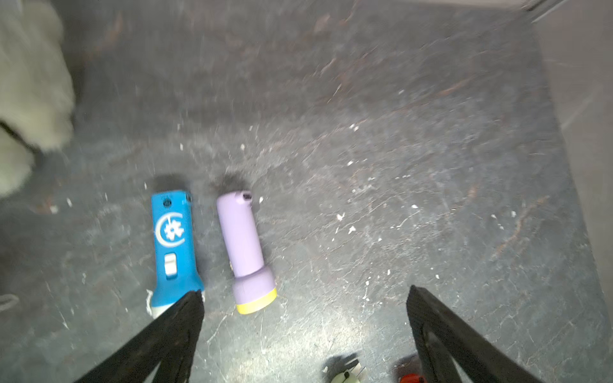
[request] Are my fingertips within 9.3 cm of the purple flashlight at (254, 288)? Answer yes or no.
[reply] no
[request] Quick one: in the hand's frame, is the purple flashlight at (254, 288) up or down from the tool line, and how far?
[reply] down: 10.7 cm
